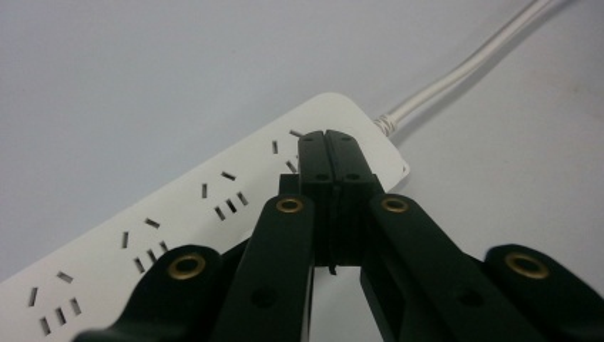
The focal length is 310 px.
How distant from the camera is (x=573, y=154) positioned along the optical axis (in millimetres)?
203

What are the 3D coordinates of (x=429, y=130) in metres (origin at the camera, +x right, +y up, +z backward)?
(0.085, 0.027, -0.207)

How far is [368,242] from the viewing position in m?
0.077

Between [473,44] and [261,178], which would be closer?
[261,178]

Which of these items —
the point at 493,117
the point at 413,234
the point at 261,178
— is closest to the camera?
the point at 413,234

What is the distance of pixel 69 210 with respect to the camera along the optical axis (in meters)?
0.182

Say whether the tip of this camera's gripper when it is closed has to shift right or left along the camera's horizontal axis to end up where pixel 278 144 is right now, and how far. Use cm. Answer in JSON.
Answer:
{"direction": "left", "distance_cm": 2.3}

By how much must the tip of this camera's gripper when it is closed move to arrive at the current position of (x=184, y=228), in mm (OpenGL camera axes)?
(-66, -26, -37)

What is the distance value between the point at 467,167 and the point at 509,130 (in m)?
0.044

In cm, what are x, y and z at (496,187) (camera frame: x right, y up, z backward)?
(12.2, -1.0, -19.3)

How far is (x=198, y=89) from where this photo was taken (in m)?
0.217

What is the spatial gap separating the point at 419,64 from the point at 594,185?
0.136 metres

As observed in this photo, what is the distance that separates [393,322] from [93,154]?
206 millimetres

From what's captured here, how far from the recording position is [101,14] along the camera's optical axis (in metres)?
0.243

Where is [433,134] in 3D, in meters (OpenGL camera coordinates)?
(0.088, 0.024, -0.206)

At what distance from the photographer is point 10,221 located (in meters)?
0.179

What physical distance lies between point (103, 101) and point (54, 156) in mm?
46

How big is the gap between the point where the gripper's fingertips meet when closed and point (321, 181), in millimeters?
29

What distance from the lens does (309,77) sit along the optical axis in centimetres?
22.3

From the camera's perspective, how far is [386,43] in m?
0.237

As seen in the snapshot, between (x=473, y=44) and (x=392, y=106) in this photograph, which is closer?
(x=392, y=106)

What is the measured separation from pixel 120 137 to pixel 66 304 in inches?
4.17

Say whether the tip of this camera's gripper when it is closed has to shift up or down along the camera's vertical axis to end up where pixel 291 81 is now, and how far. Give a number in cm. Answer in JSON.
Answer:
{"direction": "up", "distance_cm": 6.6}

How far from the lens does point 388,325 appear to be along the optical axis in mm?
68

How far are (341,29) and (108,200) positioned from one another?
203 mm

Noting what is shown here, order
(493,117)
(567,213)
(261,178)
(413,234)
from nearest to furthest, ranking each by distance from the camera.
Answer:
(413,234)
(261,178)
(567,213)
(493,117)

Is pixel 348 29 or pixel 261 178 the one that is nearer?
pixel 261 178
